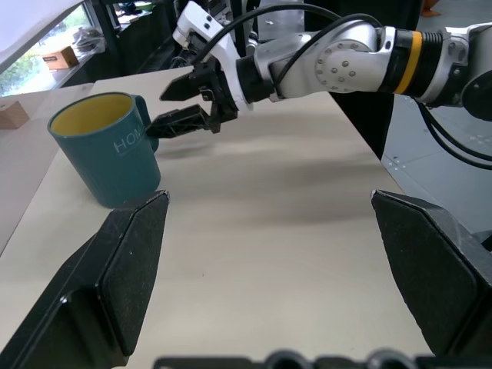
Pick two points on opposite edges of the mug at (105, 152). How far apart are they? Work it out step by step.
Actual size ≈ 9.4 cm
Edge pixels: (78, 172), (149, 122)
Size in pixels = √((149 − 78)² + (172 − 122)²) = 87 px
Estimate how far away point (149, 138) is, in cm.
34.2
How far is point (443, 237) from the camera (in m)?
0.070
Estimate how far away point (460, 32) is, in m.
0.264
